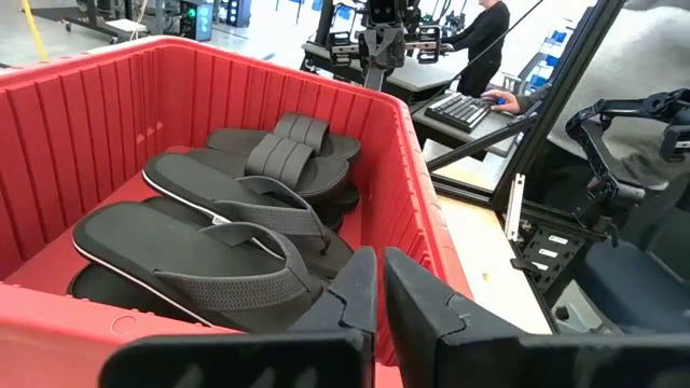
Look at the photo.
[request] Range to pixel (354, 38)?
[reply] 599 millimetres
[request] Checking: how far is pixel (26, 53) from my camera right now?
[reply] 2970 millimetres
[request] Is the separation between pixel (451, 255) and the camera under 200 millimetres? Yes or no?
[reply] No
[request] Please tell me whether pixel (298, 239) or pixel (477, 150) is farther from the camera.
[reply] Pixel (477, 150)
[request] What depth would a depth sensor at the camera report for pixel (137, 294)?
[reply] 325 millimetres
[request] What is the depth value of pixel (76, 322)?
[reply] 161 millimetres
